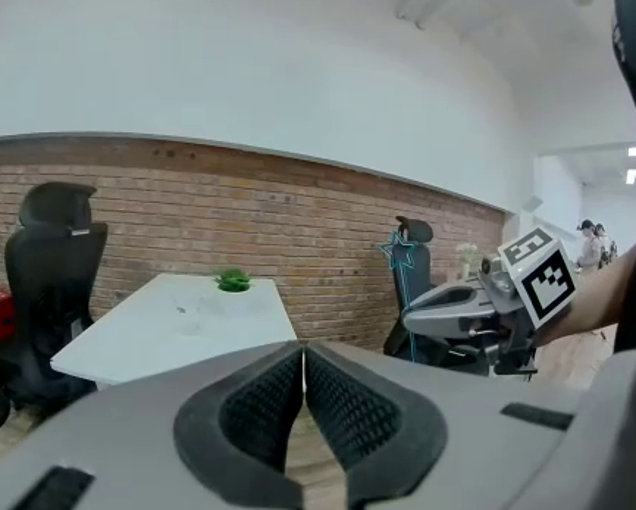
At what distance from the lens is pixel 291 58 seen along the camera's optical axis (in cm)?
91.6

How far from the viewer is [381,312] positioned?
5.256ft

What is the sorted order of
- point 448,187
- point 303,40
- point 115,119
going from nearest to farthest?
point 115,119 < point 303,40 < point 448,187

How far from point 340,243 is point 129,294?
125.0cm

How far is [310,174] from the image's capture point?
122.7cm

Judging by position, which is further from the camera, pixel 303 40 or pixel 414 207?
pixel 414 207

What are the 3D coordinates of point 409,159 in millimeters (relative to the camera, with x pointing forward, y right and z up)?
(1309, 599, 606)

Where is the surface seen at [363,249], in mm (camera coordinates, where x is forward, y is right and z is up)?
(1447, 299, 36)

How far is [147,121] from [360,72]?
3.989 feet

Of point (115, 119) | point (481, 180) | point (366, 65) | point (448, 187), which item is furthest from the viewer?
point (481, 180)

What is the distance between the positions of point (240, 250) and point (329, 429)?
1149 millimetres

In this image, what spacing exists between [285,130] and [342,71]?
0.541 meters

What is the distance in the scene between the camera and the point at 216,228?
3.556ft

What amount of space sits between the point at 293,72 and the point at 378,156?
678 millimetres

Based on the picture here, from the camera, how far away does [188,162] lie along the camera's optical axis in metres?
0.966

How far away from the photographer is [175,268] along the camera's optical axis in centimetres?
103.5

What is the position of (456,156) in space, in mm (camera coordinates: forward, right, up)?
(1483, 1087, 735)

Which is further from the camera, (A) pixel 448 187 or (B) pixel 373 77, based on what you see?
(A) pixel 448 187

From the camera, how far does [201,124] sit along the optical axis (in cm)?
84.1

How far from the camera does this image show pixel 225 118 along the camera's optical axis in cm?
87.5

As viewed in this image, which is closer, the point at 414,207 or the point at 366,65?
the point at 366,65

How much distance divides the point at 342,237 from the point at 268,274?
1.669 feet

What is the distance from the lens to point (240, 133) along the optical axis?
916mm
